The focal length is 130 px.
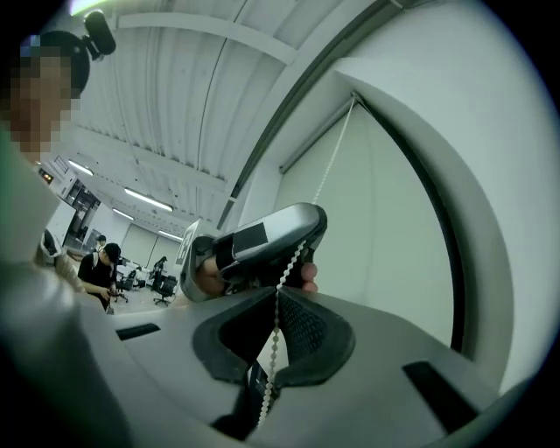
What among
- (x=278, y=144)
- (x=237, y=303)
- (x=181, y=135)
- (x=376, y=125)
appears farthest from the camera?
(x=181, y=135)

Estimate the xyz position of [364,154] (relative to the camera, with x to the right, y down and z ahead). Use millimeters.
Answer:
(302, -228, 378)

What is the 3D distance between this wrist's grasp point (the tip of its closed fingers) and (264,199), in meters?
0.81

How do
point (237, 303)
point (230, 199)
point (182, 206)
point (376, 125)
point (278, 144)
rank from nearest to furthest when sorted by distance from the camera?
1. point (237, 303)
2. point (376, 125)
3. point (278, 144)
4. point (230, 199)
5. point (182, 206)

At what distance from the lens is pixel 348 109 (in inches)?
21.49

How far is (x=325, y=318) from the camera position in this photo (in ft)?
0.18

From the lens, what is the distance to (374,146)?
1.137ft

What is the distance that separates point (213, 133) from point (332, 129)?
120.4 cm

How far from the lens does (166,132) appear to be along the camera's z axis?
115.2cm

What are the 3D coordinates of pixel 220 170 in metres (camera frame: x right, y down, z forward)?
(-0.765, -0.689, 1.657)

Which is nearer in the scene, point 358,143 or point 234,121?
point 358,143

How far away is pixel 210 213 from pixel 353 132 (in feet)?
10.12

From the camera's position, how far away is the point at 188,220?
310.1 centimetres

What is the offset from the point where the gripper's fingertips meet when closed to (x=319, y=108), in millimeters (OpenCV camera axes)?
(264, -718, 520)

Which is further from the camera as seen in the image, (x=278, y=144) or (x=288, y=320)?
(x=278, y=144)

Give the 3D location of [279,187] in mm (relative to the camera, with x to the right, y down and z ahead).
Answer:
(23, -257, 1002)

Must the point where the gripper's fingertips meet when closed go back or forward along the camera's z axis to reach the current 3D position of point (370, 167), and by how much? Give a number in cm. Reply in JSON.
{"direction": "forward", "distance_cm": 23.3}

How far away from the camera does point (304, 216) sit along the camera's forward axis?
105 mm

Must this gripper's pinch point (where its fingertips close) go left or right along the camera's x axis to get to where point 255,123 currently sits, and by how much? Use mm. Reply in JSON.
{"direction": "left", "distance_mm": 156}

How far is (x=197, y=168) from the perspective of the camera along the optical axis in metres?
1.67

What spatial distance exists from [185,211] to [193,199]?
33.40 inches

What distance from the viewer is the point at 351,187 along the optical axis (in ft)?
1.26

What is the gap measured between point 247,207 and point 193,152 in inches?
52.39

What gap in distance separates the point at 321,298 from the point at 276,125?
113.4 cm

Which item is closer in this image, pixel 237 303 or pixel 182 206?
pixel 237 303

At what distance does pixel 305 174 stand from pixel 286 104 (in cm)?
60.5

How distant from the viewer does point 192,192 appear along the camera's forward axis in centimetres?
224.7
